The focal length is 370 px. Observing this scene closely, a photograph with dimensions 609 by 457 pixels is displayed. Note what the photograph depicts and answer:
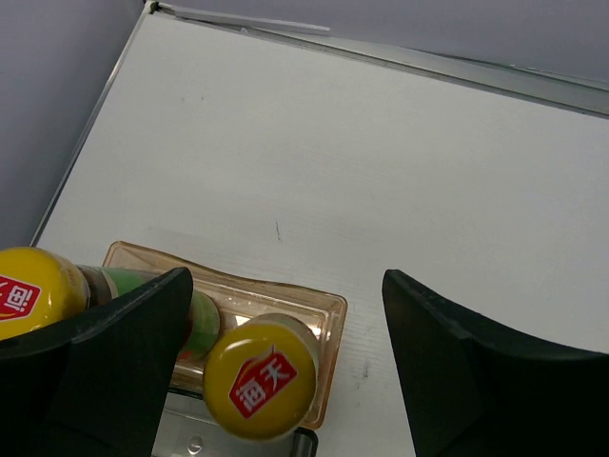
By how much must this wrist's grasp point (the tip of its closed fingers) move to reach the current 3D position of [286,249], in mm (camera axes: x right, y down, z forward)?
(-6, -4, 162)

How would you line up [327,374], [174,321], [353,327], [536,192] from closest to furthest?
1. [174,321]
2. [327,374]
3. [353,327]
4. [536,192]

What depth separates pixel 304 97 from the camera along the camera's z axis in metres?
0.36

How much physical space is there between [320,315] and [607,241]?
27.0 centimetres

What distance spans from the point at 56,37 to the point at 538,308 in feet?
1.54

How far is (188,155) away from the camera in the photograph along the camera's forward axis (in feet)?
1.10

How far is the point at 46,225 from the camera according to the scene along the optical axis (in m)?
0.32

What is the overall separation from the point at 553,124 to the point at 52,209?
18.71 inches

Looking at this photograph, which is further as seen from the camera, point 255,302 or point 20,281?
point 255,302

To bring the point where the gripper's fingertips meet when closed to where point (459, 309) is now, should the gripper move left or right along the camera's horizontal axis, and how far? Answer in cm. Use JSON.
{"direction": "right", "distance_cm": 4.8}

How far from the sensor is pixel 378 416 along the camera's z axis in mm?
275

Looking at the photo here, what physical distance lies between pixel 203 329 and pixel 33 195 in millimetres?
233

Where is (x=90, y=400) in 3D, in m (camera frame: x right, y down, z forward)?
(-0.046, 0.037, 0.081)

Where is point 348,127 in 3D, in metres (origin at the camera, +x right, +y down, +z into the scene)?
(0.045, -0.100, 0.347)

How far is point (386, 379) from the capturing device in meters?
0.28

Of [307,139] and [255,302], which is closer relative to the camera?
[255,302]

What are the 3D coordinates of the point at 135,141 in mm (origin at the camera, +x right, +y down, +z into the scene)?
(-152, -86, 340)

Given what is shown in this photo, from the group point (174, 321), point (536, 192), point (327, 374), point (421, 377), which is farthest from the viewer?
point (536, 192)

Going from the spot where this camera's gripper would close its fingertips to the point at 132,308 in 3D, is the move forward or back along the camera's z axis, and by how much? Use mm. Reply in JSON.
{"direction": "back", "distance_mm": 49}

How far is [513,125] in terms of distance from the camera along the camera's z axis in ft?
1.15

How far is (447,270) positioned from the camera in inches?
12.12

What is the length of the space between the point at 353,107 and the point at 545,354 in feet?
1.06

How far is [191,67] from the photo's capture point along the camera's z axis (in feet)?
1.20

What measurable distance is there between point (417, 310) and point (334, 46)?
0.35 metres

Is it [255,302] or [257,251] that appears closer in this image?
[255,302]

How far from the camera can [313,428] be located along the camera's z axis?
214 millimetres

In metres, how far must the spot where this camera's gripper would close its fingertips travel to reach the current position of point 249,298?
0.12
